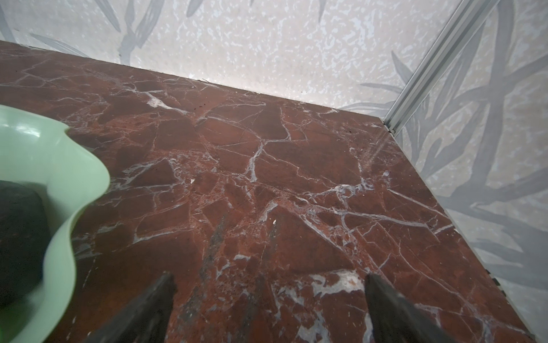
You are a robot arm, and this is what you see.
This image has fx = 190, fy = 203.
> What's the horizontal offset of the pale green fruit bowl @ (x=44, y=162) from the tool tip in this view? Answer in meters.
0.164 meters left.
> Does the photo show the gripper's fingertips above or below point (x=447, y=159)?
Below.
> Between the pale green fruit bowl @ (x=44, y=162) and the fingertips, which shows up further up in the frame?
The pale green fruit bowl @ (x=44, y=162).
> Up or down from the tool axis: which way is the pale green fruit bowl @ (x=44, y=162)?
Up.
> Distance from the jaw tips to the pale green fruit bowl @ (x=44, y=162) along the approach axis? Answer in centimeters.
About 7.1 centimeters.
